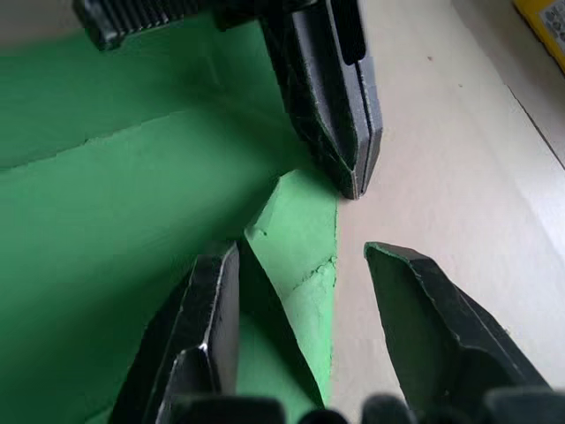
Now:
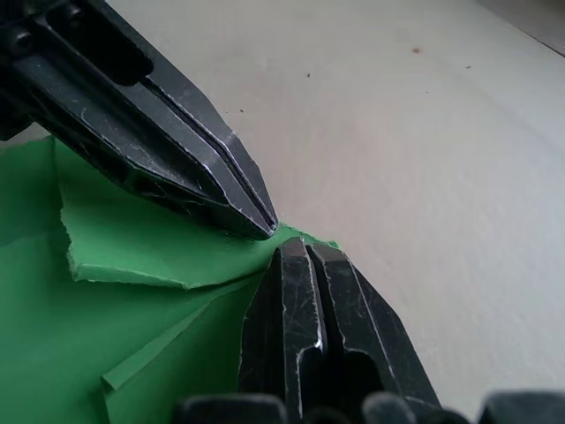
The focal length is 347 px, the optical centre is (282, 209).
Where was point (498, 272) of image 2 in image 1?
[436, 236]
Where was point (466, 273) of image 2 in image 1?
[418, 229]
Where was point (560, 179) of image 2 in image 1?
[485, 194]
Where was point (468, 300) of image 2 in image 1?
[415, 246]
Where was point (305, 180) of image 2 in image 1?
hidden
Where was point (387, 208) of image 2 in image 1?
[379, 166]
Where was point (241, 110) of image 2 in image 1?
hidden
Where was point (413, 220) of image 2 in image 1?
[394, 182]
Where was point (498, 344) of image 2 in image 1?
hidden
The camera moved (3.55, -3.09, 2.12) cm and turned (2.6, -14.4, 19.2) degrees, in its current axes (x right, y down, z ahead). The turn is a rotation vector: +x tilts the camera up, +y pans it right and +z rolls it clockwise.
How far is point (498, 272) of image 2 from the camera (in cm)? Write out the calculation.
Match in image 1: (436, 236)
Lens distortion: small
Without the rotation = (436, 236) rotated by (-2.6, 14.4, -19.2) degrees = (558, 180)
Shift in y = 180 − 272 = -92 px
Pixels from centre = 180 − 209 = -29 px
Depth = (focal length × move down − pixels from centre × move ahead) ÷ shift = (347 × (-3.09) − (-29) × 2.12) ÷ (-92) = (-1072.23 − (-61.48)) ÷ (-92) = -1010.75 ÷ (-92) = 11.0 cm
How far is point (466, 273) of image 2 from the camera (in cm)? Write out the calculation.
Match in image 1: (418, 229)
Lens distortion: small
Without the rotation = (418, 229) rotated by (-2.6, 14.4, -19.2) degrees = (532, 180)
Shift in y = 180 − 273 = -93 px
Pixels from centre = 180 − 209 = -29 px
Depth = (focal length × move down − pixels from centre × move ahead) ÷ shift = (347 × (-3.09) − (-29) × 2.12) ÷ (-93) = (-1072.23 − (-61.48)) ÷ (-93) = -1010.75 ÷ (-93) = 10.9 cm
